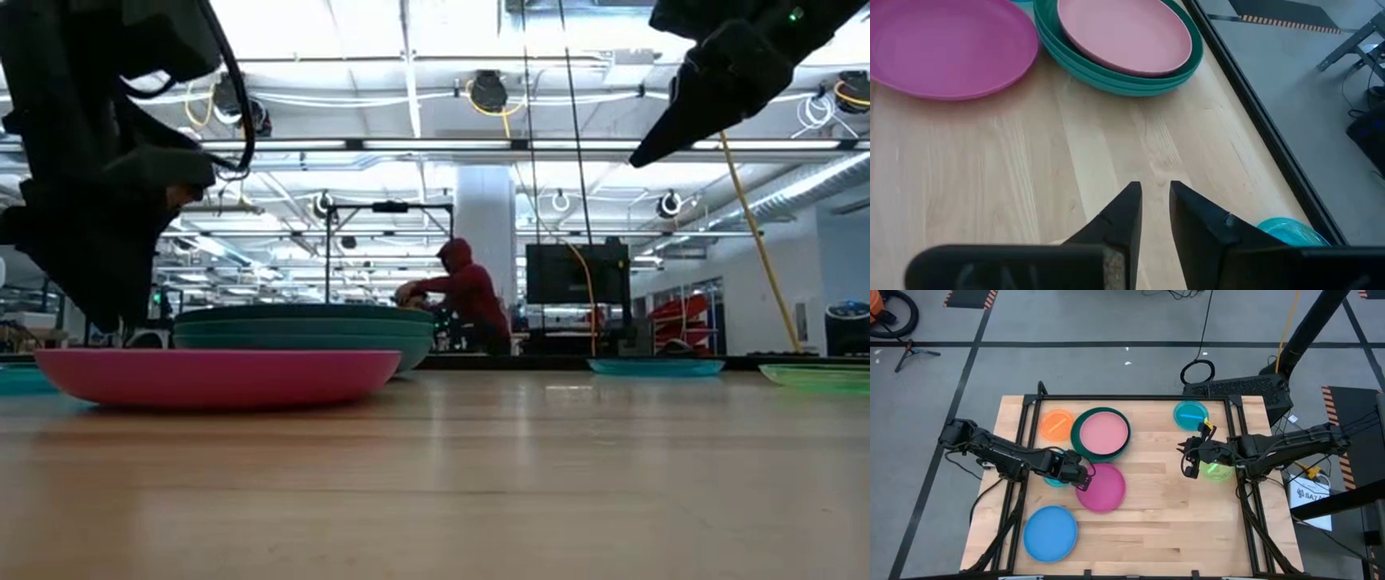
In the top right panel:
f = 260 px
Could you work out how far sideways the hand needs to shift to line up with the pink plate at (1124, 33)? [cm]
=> 1.9 cm to the left to line up with the pink plate at (1124, 33).
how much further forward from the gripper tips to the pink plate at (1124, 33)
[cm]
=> Looks like 33.4 cm.
